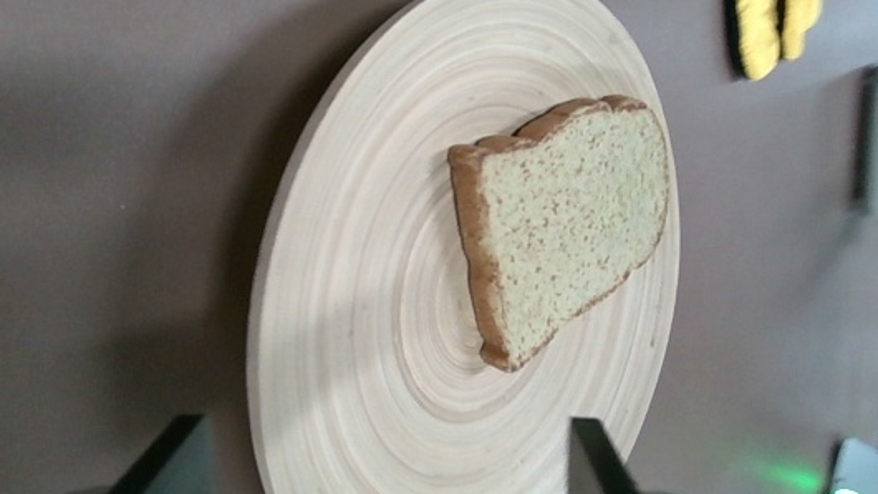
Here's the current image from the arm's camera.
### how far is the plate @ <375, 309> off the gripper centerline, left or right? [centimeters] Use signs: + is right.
-1.2

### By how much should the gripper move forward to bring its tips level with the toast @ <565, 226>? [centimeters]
17.2

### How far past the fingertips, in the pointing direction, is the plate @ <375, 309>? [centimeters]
10.6

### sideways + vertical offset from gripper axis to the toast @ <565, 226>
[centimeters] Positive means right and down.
[8.0, -4.2]

